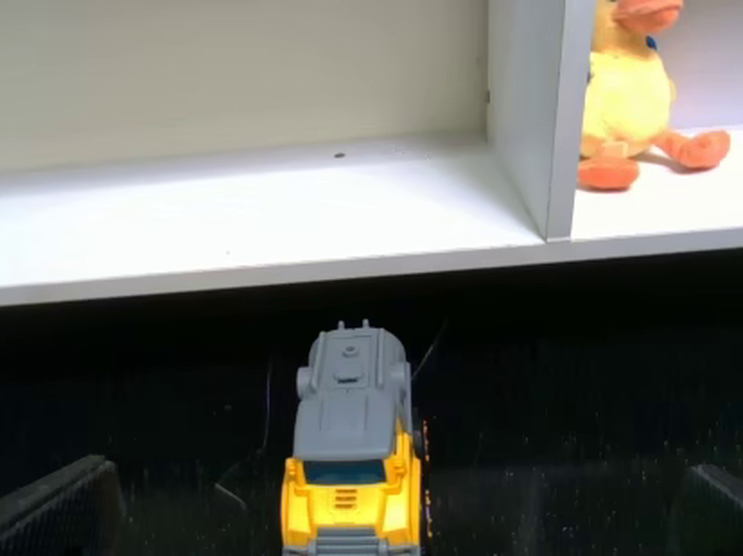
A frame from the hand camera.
Seen from the camera, does reaching the yellow toy located at <632, 92> from its left put the hand between the truck located at <358, 499> and the yellow toy located at <632, 92>? yes
Which way could the yellow toy located at <632, 92> slide in the image and risk hitting the truck located at <358, 499>, left or right? left
Suppose a laser rangefinder on the camera measures both. Which reflection returns sooner, the truck located at <358, 499> or the yellow toy located at <632, 92>? the truck
With equal real widths, which would appear wider in the image: the yellow toy located at <632, 92> or the truck located at <358, 499>? the truck
Turn the image upside down: which of the truck located at <358, 499> or the yellow toy located at <632, 92> would now appear lower? the yellow toy
